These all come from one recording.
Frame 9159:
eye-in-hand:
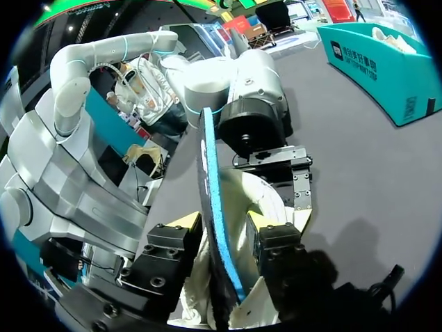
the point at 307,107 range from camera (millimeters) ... 267
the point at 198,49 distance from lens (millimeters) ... 4189
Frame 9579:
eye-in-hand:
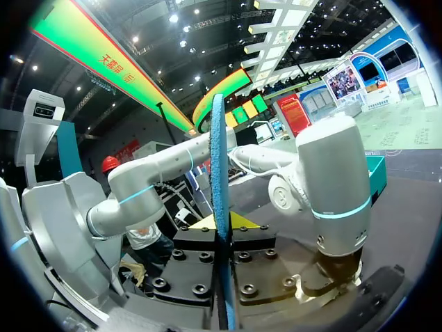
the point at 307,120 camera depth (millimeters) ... 6454
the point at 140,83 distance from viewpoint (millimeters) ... 4767
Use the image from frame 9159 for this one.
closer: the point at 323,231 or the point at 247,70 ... point at 323,231
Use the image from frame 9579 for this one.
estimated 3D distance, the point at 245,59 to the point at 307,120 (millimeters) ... 4613
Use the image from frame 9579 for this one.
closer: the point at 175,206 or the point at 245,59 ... point at 175,206
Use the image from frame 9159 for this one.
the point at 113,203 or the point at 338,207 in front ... point at 338,207
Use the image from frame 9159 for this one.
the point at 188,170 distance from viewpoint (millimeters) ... 389
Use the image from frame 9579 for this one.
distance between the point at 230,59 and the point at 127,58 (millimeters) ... 4981
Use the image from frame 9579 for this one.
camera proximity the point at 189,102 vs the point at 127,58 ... point at 127,58
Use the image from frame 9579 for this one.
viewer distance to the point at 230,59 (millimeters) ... 6084
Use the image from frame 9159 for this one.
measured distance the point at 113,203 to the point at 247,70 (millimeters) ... 733
